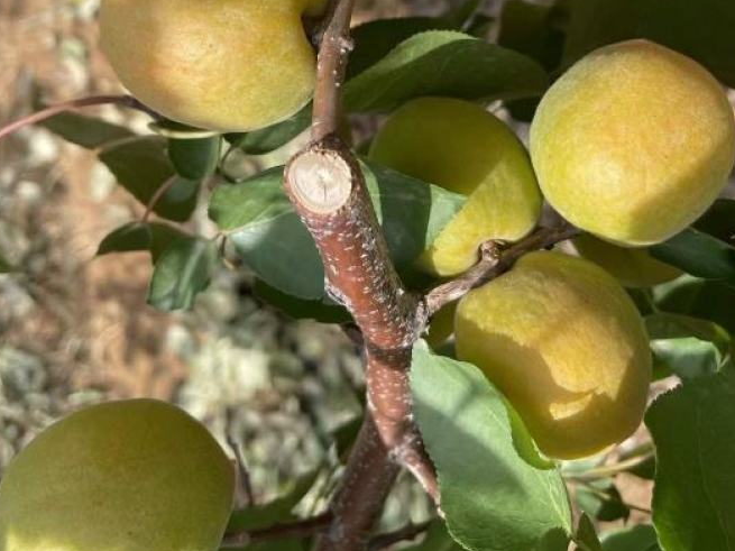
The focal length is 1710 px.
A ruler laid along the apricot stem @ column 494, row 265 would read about 3.5 cm.
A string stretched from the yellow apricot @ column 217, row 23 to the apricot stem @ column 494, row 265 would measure 7.9 cm.
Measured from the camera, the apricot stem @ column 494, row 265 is 36.5 cm away.
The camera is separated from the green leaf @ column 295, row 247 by 36.8 cm.
